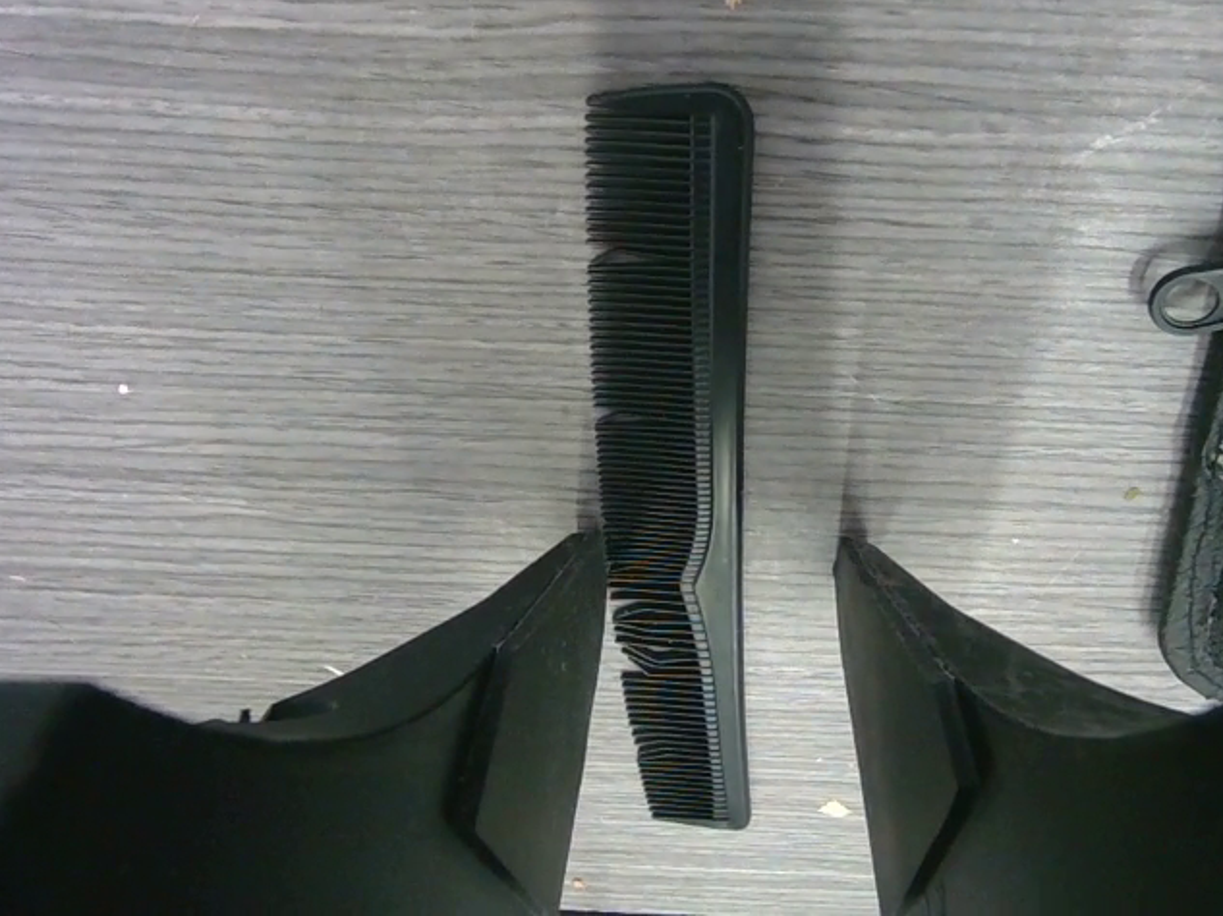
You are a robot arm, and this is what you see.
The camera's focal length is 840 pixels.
Any idea how wide the black comb is?
A) 2.3 centimeters
B) 5.0 centimeters
C) 3.4 centimeters
A) 2.3 centimeters
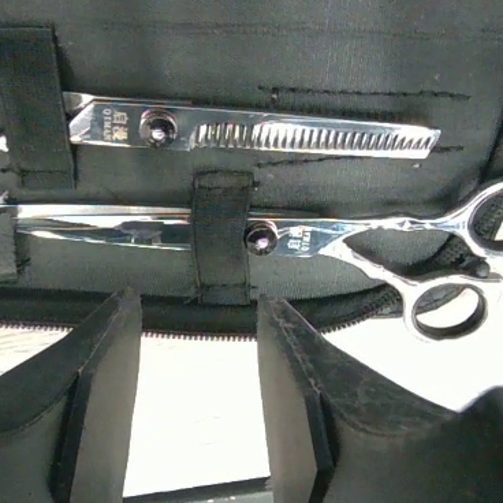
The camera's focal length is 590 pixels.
Any idea how wide the elastic strap seen at (23, 51) is?
1.5 centimeters
